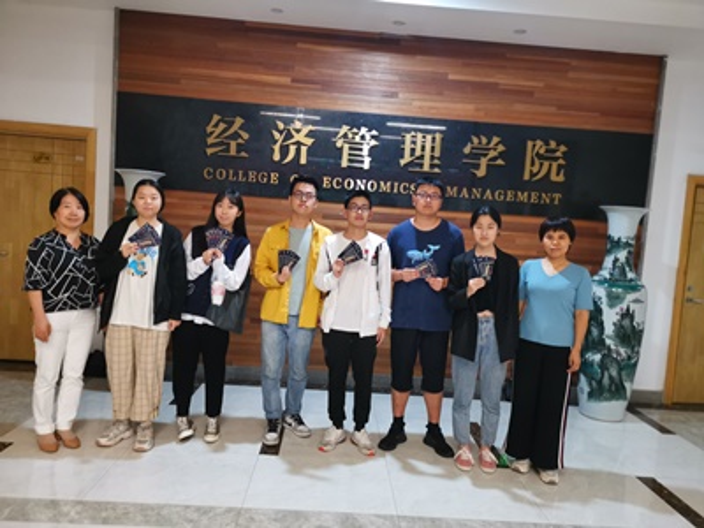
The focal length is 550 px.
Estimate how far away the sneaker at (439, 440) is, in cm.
364.7
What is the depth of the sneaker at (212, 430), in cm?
362.7
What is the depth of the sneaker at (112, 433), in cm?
343.9
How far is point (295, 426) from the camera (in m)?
3.733
